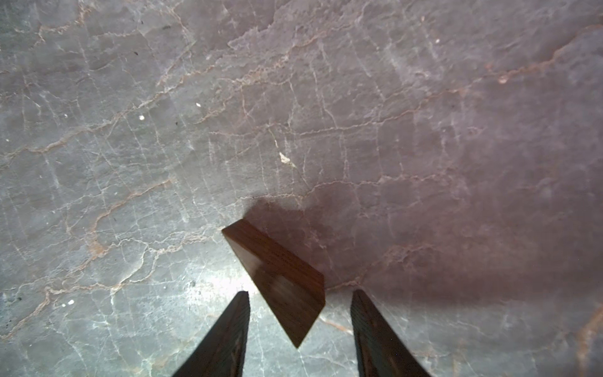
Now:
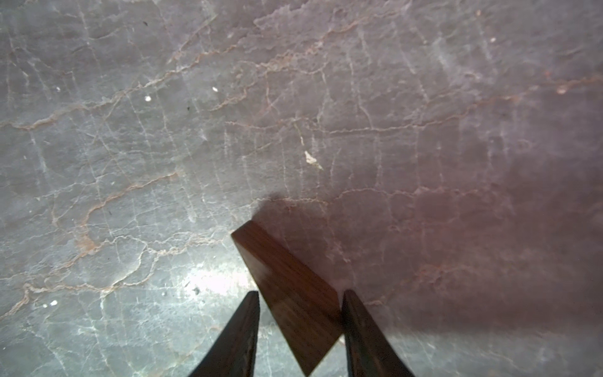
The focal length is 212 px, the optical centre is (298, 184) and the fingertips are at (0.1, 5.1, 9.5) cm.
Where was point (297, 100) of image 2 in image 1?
[270, 108]
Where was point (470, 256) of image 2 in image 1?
[433, 235]
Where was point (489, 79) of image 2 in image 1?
[437, 76]
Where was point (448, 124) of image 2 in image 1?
[404, 118]
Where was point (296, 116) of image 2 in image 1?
[269, 122]
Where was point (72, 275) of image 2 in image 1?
[85, 276]
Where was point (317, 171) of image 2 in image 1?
[291, 169]
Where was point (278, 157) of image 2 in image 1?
[256, 160]
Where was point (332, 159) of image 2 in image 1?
[304, 158]
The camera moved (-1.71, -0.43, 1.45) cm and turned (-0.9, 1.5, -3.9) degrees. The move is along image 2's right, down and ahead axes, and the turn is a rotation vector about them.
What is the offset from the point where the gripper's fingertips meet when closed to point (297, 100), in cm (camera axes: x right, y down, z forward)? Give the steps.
Same point in image 1: (270, 108)
Lens distortion: small
With the camera's turn undone = (270, 108) rotated by (0.9, -1.5, 3.9) degrees = (270, 102)
Shift in x = 270 − 297 = -27 px
Pixels from centre = 270 − 298 = -28 px
Depth = (focal length × move right − pixels from centre × move ahead) ÷ shift = (212 × (-1.71) − (-28) × 1.45) ÷ (-27) = (-362.52 − (-40.6)) ÷ (-27) = -321.92 ÷ (-27) = 11.9 cm
Right of the camera ≈ 0.0 cm
Down from the camera ≈ -4.4 cm
From the fingertips = (right, down, depth) − fingertips = (0.0, -4.4, 11.9) − (0.1, 5.1, 9.5) = (-0.1, -9.5, 2.4) cm
Would closing now pinch that exact spot? no
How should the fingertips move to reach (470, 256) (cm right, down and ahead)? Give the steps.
Same point in image 1: (433, 235)
Lens distortion: small
With the camera's turn undone = (433, 235) rotated by (0.9, -1.5, 3.9) degrees = (421, 239)
Shift in x = 421 − 470 = -49 px
Pixels from centre = 421 − 298 = 123 px
Depth = (focal length × move right − pixels from centre × move ahead) ÷ shift = (212 × (-1.71) − 123 × 1.45) ÷ (-49) = (-362.52 − 178.35) ÷ (-49) = -540.87 ÷ (-49) = 11.0 cm
Right of the camera ≈ 9.0 cm
Down from the camera ≈ 3.5 cm
From the fingertips = (right, down, depth) − fingertips = (9.0, 3.5, 11.0) − (0.1, 5.1, 9.5) = (8.9, -1.6, 1.5) cm
Would closing now pinch that exact spot? no
